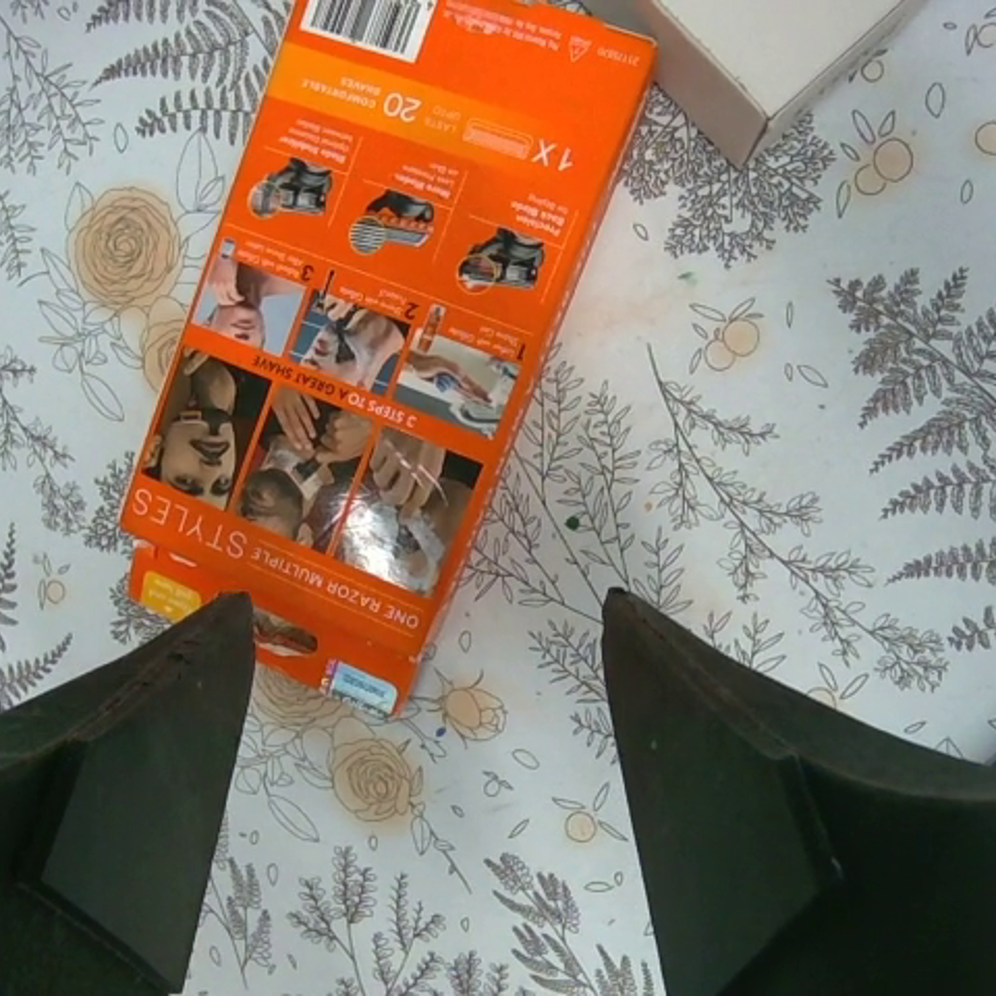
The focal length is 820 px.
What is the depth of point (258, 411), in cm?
23.0
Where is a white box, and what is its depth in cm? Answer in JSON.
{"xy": [745, 63], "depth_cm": 19.2}
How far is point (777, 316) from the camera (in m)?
0.224
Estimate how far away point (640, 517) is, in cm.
23.4
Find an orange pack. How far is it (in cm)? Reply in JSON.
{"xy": [422, 191], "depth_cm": 21.7}
